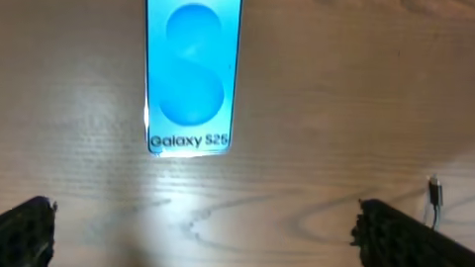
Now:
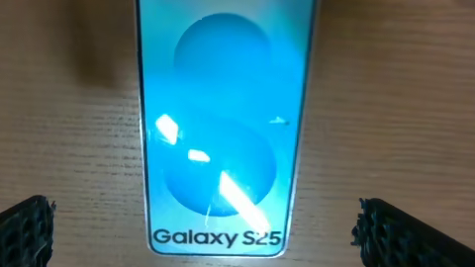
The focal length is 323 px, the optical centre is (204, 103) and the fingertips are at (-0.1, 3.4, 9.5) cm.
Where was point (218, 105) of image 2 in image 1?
[190, 56]
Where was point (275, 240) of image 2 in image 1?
[224, 141]
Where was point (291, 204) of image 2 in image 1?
[233, 116]
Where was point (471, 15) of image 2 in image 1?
[321, 8]
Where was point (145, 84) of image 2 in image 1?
[149, 44]
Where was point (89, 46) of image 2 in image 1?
[115, 23]
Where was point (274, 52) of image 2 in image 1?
[221, 25]
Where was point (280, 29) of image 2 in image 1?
[224, 12]
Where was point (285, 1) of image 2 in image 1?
out of view
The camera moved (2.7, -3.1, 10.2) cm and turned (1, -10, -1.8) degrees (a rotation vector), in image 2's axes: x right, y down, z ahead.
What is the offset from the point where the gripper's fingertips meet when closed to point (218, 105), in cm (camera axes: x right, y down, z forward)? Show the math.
In image 1: (190, 56)
Lens distortion: small
Corrected for the turn = (190, 56) rotated by (-1, 10, 1.8) degrees = (248, 62)
Parallax in y = 62 - 105 = -43 px
Pixels from centre = 62 - 103 = -41 px
Depth = (focal length · move down - pixels from centre · move ahead) / parallax = (323 · (-3.1) - (-41) · 10.2) / (-43) = (-1001.3 - (-418.2)) / (-43) = -583.1 / (-43) = 13.6 cm
Right of the camera = (x - centre x) · depth / focal length = (218 - 204) · 13.6 / 323 = 0.6 cm
Down from the camera = (y - centre y) · depth / focal length = (105 - 103) · 13.6 / 323 = 0.1 cm
From the fingertips = (right, down, depth) - fingertips = (0.6, 0.1, 13.6) - (-0.1, 3.4, 9.5) = (0.7, -3.3, 4.1) cm
If I closed now, would that point be between the fingertips? no
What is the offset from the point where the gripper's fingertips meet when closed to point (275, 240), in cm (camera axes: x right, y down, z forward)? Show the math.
In image 1: (224, 141)
Lens distortion: small
Corrected for the turn = (224, 141) rotated by (-1, 10, 1.8) degrees = (281, 149)
Parallax in y = 149 - 240 = -91 px
Pixels from centre = 149 - 103 = 46 px
Depth = (focal length · move down - pixels from centre · move ahead) / parallax = (323 · (-3.1) - 46 · 10.2) / (-91) = (-1001.3 - 469.2) / (-91) = -1470.5 / (-91) = 16.2 cm
Right of the camera = (x - centre x) · depth / focal length = (275 - 204) · 16.2 / 323 = 3.6 cm
Down from the camera = (y - centre y) · depth / focal length = (240 - 103) · 16.2 / 323 = 6.9 cm
From the fingertips = (right, down, depth) - fingertips = (3.6, 6.9, 16.2) - (-0.1, 3.4, 9.5) = (3.7, 3.5, 6.7) cm
If I closed now, would that point be between the fingertips? no
